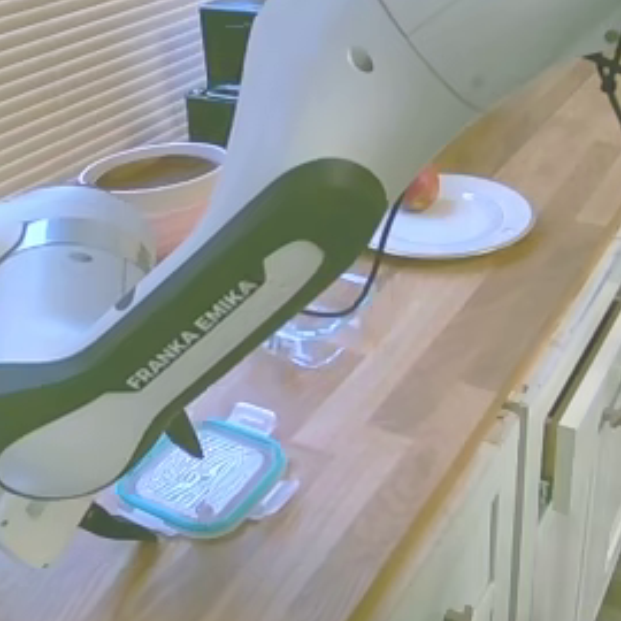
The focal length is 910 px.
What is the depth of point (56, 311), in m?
0.464
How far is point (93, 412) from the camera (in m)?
0.435
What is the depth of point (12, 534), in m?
0.605
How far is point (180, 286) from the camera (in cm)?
40.3
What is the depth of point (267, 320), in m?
0.422
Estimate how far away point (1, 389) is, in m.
0.436
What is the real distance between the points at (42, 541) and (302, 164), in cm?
38.7
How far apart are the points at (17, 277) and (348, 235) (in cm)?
19.4
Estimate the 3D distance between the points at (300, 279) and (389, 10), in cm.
12.4
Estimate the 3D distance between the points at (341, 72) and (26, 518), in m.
0.403
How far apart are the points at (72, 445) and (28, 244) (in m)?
0.118
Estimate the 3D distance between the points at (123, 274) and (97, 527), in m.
0.272
